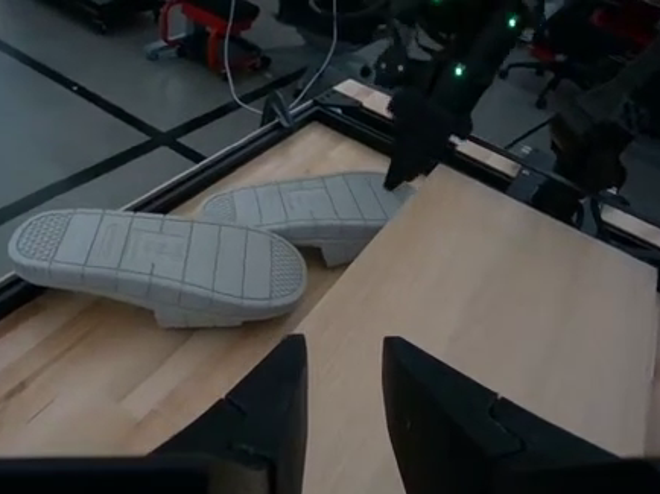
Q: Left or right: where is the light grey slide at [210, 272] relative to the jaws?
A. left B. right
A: A.
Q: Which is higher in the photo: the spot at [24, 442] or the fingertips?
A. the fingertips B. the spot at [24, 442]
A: A.
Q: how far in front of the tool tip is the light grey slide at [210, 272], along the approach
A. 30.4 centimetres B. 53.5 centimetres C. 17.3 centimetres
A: A.
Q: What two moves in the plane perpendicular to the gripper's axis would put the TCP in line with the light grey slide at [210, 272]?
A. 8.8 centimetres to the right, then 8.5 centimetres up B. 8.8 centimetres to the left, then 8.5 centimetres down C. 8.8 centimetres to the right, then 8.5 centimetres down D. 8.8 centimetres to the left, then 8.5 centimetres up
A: B.
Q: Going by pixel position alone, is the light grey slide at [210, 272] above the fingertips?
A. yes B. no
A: A.
